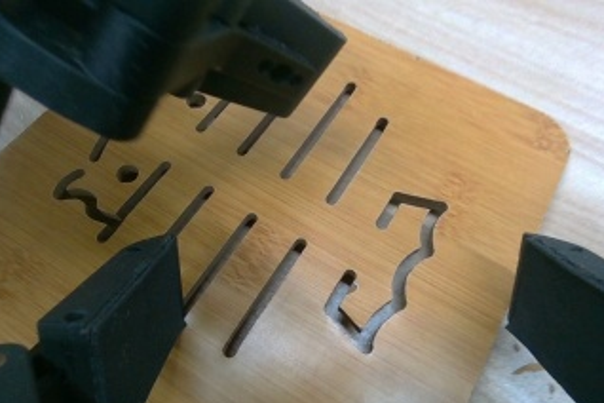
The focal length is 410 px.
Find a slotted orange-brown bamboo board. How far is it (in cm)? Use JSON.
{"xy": [304, 396], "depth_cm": 10.1}
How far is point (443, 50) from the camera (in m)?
0.143
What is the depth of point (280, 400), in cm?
10.0
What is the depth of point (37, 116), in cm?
13.5
